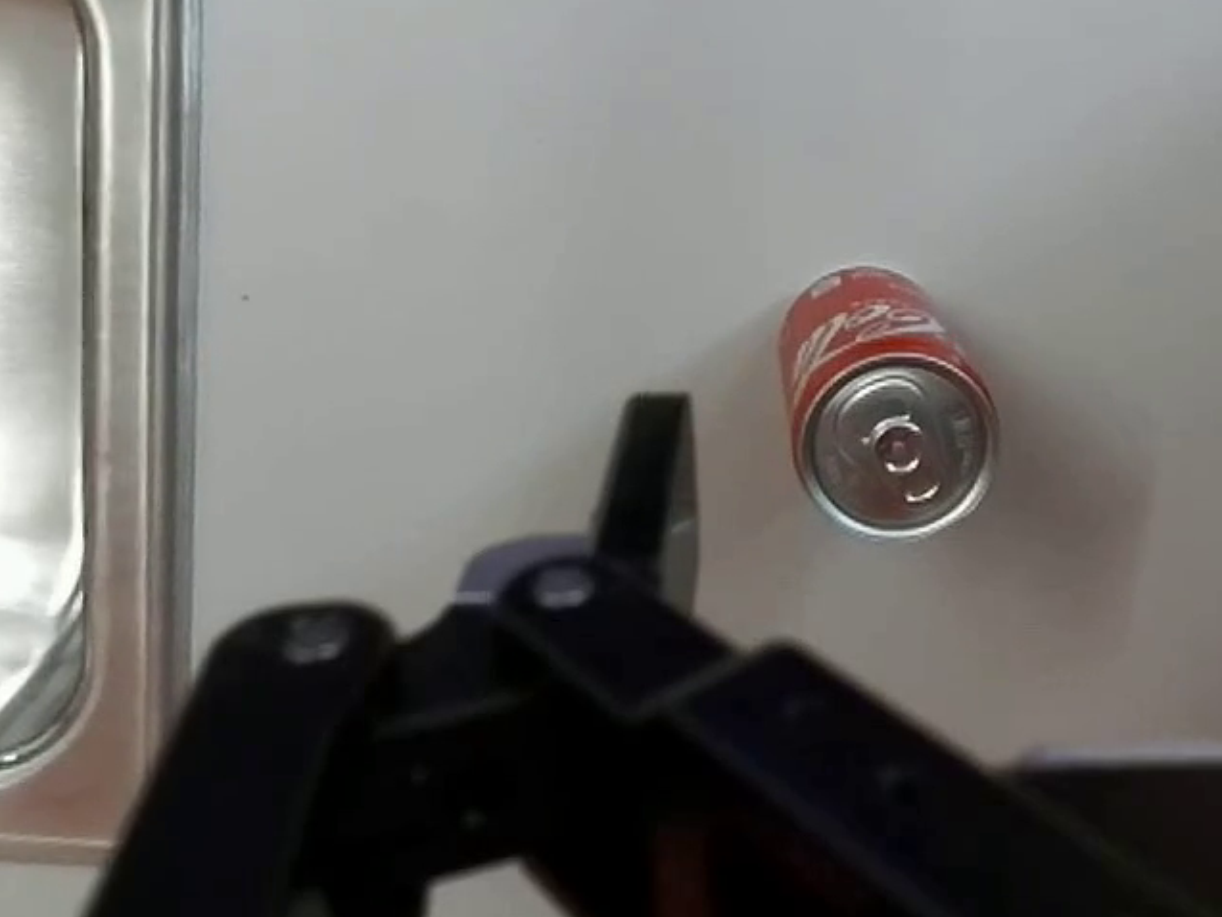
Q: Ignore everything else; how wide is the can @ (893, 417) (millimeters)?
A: Approx. 53 millimeters.
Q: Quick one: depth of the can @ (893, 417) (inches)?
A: Approx. 14.8 inches.
